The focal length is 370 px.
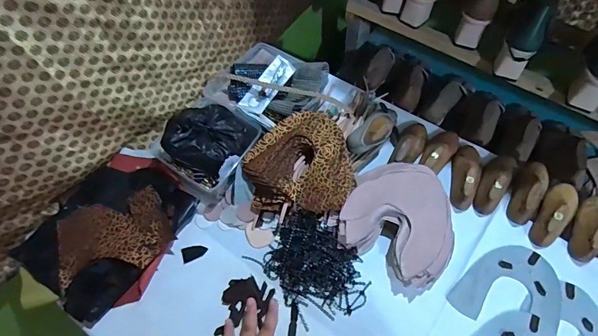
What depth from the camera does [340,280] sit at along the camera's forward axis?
612 millimetres

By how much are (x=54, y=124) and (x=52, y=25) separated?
161mm

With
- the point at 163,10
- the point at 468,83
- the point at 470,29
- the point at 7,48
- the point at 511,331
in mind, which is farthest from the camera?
the point at 468,83

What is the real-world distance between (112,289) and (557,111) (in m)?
1.064

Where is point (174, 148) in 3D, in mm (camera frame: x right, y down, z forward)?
(-216, -34, 640)

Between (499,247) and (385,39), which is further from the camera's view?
(385,39)

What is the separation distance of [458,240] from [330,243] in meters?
0.225

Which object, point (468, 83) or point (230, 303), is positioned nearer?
point (230, 303)

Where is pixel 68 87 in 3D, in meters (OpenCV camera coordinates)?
(-0.360, -0.126, 0.574)

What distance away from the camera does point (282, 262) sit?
2.004ft

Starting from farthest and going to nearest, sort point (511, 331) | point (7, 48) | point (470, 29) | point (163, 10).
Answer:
point (470, 29) > point (163, 10) > point (511, 331) > point (7, 48)

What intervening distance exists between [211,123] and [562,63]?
0.900m

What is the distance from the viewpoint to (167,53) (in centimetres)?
68.7

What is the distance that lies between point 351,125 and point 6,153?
58.8 centimetres

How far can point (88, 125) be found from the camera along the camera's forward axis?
64.8 cm

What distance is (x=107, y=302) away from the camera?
58.2 cm

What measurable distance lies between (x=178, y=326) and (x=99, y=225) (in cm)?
22.0

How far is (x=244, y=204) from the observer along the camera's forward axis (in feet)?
2.180

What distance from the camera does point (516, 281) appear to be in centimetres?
60.6

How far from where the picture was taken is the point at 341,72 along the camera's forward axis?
1068 mm

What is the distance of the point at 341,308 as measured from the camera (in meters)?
0.591

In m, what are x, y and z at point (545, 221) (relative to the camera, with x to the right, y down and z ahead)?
(0.416, 0.090, 0.620)

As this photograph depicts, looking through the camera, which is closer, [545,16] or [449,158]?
[545,16]
